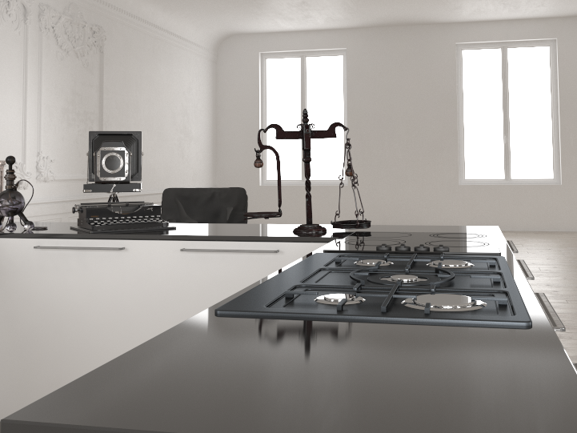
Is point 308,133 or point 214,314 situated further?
point 308,133

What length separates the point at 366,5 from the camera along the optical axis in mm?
11251

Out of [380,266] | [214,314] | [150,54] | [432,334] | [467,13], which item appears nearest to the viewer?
[432,334]

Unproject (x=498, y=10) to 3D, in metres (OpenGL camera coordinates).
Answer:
(3.59, 3.49, -11.63)

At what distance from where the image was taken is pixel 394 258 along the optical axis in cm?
183

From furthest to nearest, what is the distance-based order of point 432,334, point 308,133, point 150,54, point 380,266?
point 150,54 → point 308,133 → point 380,266 → point 432,334

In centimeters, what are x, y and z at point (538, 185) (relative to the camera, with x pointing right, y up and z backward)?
(446, 55, -1257)

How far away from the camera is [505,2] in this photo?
11113 millimetres

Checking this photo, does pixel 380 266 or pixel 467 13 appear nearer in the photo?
pixel 380 266

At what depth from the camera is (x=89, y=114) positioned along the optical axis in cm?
929

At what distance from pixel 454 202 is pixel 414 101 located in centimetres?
201

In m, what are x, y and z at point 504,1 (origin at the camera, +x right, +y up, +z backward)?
(3.49, 3.45, -11.00)

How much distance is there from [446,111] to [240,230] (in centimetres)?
1066

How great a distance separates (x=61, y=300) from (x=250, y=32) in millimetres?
11362

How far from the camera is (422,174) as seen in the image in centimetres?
1306

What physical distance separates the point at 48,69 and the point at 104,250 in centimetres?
626

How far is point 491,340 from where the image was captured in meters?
1.02

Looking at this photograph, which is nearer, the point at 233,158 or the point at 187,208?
the point at 187,208

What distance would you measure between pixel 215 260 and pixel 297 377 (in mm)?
1838

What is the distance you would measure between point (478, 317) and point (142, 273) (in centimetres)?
182

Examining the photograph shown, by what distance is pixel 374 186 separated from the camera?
43.6 feet

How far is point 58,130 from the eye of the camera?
28.3 ft

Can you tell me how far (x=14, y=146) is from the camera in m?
7.80
